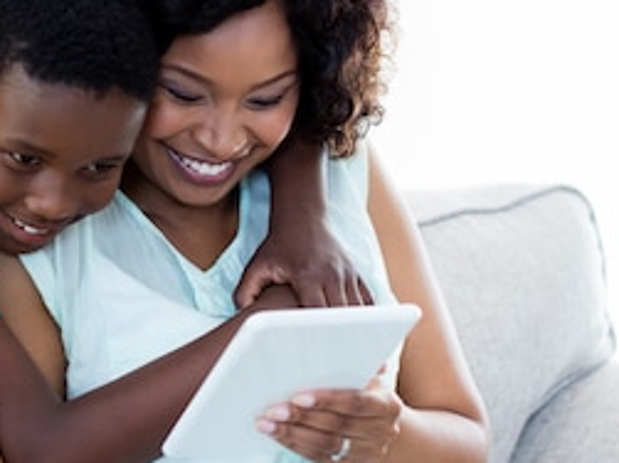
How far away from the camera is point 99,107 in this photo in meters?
1.23

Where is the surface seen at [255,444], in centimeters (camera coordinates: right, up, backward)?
(-4, -16, -135)

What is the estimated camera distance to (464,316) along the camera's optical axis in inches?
75.2

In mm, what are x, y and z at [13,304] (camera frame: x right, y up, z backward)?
(-230, -57, -1370)

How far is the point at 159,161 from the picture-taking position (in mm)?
1387

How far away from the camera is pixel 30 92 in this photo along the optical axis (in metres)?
1.21

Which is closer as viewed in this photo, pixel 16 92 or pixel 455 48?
pixel 16 92

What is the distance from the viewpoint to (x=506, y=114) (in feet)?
10.7

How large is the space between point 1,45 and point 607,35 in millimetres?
2253

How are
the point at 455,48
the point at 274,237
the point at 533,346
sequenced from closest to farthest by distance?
the point at 274,237
the point at 533,346
the point at 455,48

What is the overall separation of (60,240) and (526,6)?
6.49 ft

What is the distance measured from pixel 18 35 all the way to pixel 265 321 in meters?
0.27

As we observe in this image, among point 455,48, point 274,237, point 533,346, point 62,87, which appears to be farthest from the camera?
point 455,48

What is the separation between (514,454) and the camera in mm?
1983

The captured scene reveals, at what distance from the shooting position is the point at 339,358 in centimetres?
124

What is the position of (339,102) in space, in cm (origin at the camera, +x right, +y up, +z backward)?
(2, 11, -147)

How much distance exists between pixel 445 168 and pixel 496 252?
1.18m

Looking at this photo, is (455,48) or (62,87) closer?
(62,87)

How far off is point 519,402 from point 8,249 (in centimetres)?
78

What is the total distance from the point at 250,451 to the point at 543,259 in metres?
0.74

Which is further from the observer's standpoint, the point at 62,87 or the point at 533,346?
the point at 533,346

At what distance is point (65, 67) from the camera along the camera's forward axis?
3.97 ft

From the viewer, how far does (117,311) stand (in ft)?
4.62
